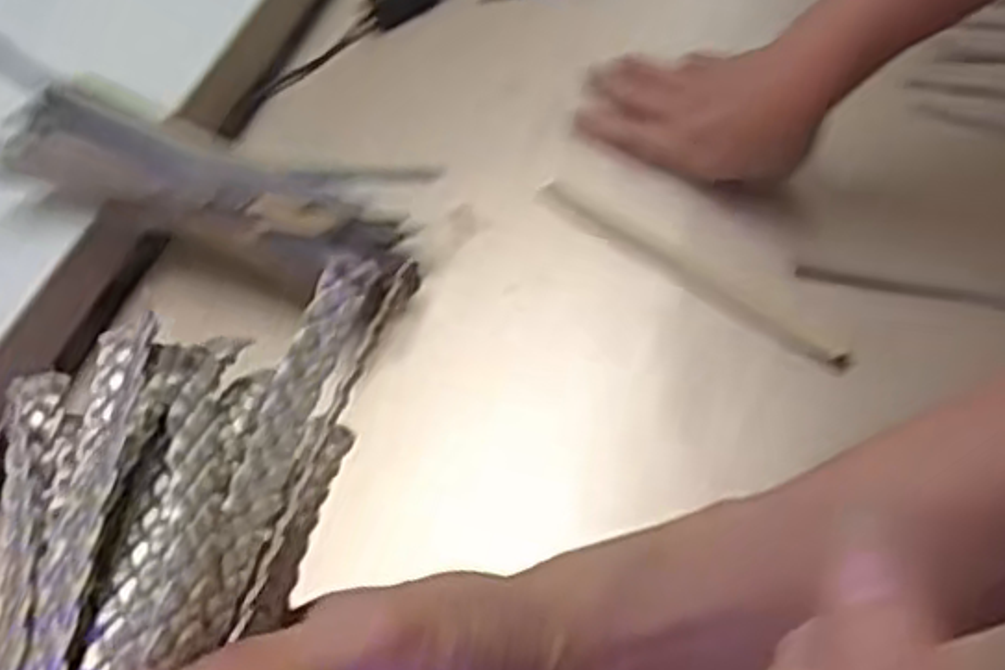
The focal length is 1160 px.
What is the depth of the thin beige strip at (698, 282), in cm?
60.4
